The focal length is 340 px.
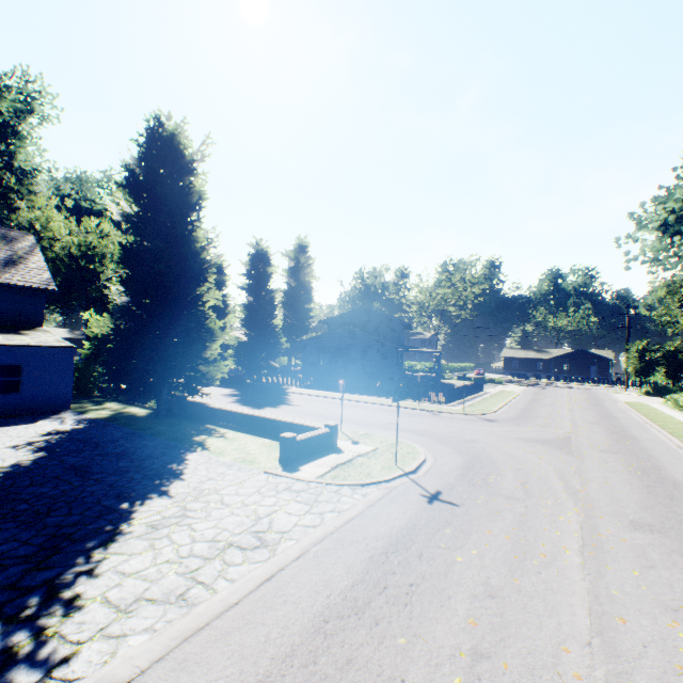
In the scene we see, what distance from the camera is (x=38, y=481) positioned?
9055 mm

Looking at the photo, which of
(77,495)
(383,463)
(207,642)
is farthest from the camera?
(383,463)

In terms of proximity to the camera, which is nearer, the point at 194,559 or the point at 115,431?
the point at 194,559

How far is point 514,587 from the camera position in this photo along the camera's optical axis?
5.65 metres

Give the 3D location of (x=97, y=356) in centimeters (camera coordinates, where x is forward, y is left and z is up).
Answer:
(1594, 1138, -72)

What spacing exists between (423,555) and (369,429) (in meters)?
10.6

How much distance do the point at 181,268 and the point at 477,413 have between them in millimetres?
19888

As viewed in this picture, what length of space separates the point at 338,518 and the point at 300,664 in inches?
143

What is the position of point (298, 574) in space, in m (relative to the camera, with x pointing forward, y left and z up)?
(5.72, 0.72, -3.90)

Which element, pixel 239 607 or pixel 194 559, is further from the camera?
pixel 194 559

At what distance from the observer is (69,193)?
53375mm

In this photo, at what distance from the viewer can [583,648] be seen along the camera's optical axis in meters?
4.52

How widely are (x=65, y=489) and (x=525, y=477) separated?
43.1 ft

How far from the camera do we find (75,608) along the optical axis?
4.71m

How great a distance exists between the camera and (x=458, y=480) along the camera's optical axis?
10.5 metres

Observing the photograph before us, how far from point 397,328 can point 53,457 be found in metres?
39.2

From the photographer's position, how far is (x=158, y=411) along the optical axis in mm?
18094

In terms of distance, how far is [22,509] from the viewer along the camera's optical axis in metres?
7.55

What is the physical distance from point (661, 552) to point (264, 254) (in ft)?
118

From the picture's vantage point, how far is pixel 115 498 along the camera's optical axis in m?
8.26

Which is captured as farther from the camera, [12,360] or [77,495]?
[12,360]

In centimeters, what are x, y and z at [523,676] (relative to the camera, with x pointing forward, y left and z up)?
(408, -217, -400)

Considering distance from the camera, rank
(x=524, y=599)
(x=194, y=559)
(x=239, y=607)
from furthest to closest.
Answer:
1. (x=194, y=559)
2. (x=524, y=599)
3. (x=239, y=607)
